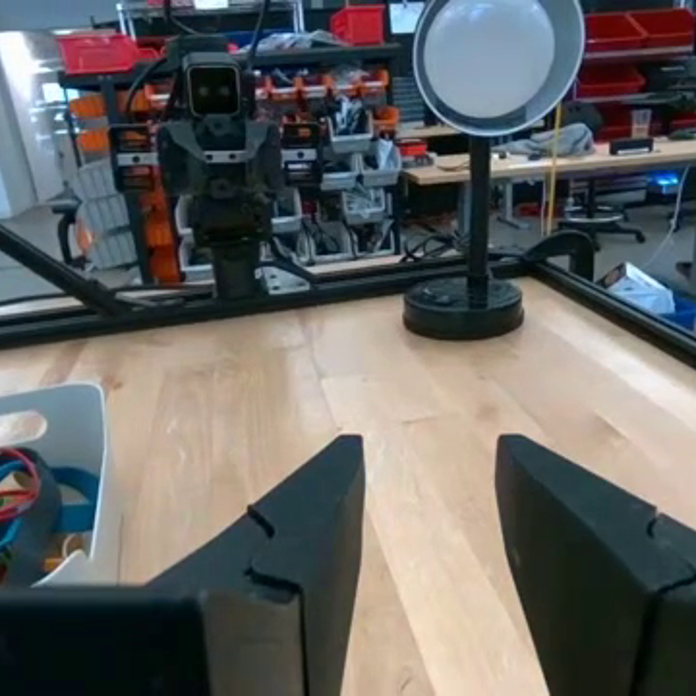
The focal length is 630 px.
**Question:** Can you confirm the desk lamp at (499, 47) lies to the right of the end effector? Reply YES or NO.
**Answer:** YES

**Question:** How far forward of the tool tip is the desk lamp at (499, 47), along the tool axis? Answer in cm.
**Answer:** 40.7

